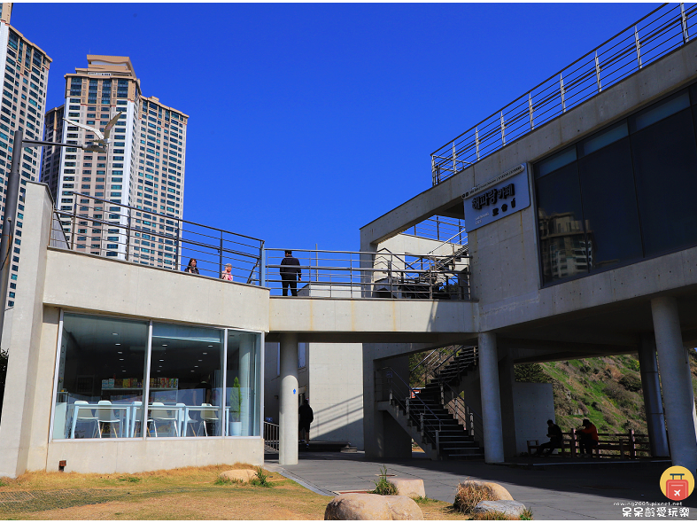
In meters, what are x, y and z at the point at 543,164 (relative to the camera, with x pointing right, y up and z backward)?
(5.38, 2.68, -16.56)

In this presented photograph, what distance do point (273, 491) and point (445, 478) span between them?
15.0ft

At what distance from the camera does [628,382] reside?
185ft

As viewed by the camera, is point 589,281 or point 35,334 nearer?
point 35,334

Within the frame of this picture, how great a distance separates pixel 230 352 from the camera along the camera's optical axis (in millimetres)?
15962

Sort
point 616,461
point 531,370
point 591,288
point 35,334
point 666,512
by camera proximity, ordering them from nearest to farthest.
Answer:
point 666,512
point 35,334
point 591,288
point 616,461
point 531,370

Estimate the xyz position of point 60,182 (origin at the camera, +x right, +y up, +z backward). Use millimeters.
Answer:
(-17603, 4846, -36618)

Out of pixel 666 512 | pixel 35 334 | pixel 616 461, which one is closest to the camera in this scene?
pixel 666 512

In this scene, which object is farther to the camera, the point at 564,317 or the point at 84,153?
the point at 84,153

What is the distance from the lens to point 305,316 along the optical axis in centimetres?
1762

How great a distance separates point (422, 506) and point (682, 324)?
45.4 feet

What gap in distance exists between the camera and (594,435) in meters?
21.8

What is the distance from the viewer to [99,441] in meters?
13.2

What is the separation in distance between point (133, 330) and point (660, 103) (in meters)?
13.1

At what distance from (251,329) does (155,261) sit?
3.13m

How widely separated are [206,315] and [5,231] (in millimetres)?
5896

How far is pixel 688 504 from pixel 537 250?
25.9 ft

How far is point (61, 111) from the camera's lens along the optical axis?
6774 cm

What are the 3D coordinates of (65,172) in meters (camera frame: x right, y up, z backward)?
(-18.71, 5.87, -39.52)

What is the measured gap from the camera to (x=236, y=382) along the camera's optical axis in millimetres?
15821

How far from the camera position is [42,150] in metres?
40.2

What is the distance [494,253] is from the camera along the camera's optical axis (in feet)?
59.0

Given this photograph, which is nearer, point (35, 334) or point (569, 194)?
point (35, 334)
